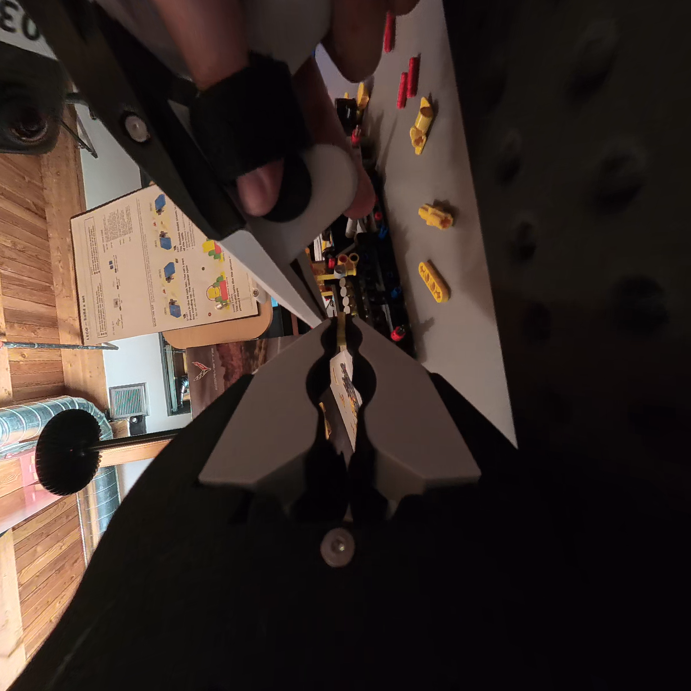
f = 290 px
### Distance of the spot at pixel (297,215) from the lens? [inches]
About 4.6 inches.

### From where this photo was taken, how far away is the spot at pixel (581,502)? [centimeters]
About 6.6 centimeters.

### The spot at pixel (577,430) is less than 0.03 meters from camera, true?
Nope.

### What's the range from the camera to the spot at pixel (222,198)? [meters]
About 0.101 meters.

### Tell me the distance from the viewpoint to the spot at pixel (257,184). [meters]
About 0.098 meters.

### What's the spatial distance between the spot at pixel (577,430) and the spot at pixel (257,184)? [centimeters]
About 11.5 centimeters.

